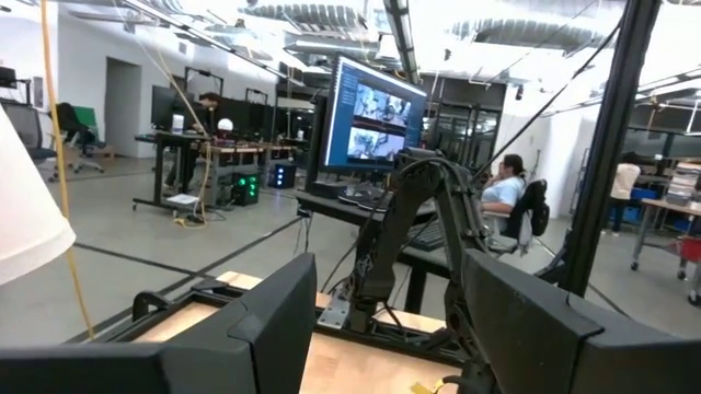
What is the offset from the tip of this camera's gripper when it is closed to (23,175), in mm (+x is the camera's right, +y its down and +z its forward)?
(-229, -36, 123)

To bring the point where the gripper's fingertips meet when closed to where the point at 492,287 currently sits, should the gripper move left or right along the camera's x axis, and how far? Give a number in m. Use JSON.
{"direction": "right", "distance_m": 0.024}

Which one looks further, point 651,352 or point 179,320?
point 179,320

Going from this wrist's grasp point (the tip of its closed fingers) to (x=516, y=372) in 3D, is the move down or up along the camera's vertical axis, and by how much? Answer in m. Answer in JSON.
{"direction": "down", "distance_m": 0.019}

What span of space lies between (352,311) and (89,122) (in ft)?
22.43

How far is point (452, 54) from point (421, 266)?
16.312ft

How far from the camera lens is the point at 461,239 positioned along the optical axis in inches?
16.85

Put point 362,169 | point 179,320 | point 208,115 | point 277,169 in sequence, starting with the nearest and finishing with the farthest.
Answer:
point 179,320
point 362,169
point 208,115
point 277,169

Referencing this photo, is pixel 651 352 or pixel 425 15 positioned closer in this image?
pixel 651 352

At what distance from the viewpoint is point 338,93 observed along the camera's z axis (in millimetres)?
1290

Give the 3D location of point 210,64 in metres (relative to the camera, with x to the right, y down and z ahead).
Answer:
(-2.342, -2.251, 5.798)

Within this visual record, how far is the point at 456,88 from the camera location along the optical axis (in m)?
5.55

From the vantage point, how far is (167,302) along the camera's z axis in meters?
0.69

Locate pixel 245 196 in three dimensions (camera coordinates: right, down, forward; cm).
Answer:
(-156.6, -6.4, 517.2)

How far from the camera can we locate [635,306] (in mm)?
3347

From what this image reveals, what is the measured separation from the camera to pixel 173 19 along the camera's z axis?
16.453 ft

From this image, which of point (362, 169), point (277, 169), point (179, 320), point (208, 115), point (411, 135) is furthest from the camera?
point (277, 169)

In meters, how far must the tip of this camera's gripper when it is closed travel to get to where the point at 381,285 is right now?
0.61

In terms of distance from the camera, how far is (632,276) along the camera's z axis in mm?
4220

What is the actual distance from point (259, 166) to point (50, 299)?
3.62 meters

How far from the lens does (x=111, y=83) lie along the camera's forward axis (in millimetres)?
5907

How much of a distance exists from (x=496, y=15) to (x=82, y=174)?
6.17 m

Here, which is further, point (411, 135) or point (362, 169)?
point (411, 135)

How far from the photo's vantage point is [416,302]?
1729mm

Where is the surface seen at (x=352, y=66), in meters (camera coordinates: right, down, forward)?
(-0.004, -0.499, 1.311)

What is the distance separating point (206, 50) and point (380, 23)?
2.93m

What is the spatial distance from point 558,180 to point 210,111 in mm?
5100
